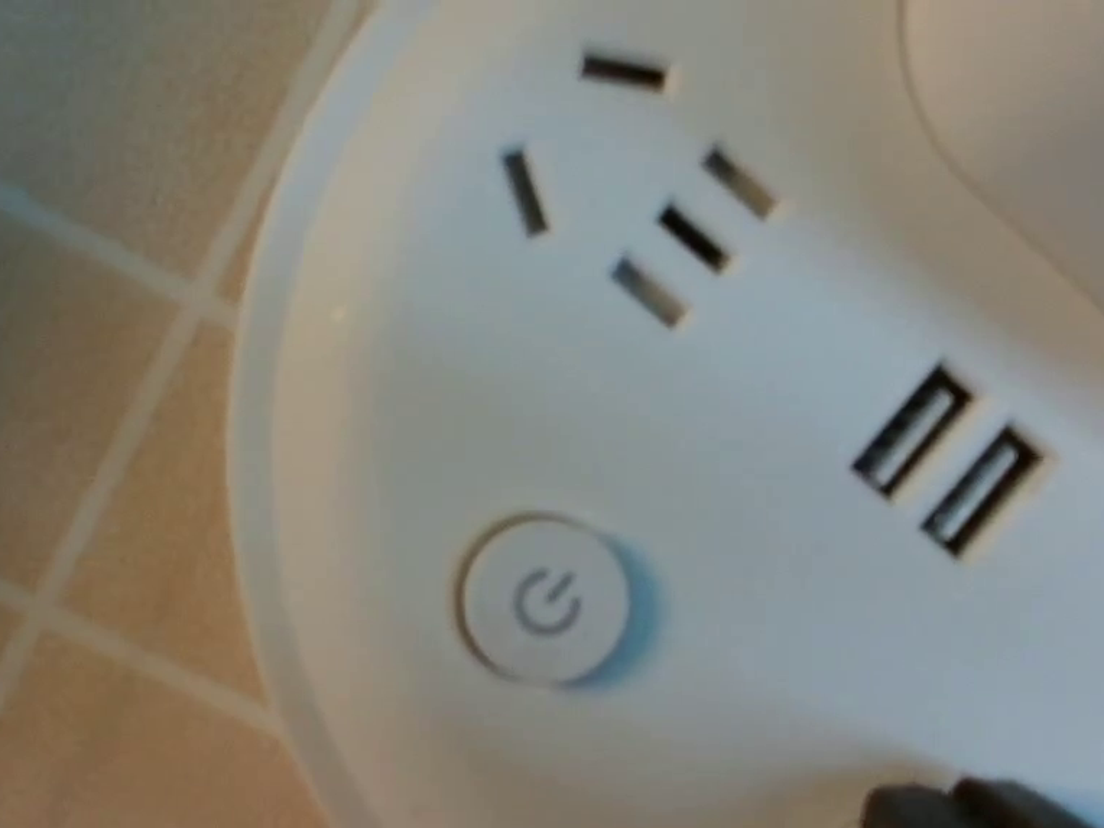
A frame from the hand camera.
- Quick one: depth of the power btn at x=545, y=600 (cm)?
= 11.5
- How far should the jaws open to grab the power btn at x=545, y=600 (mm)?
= 15
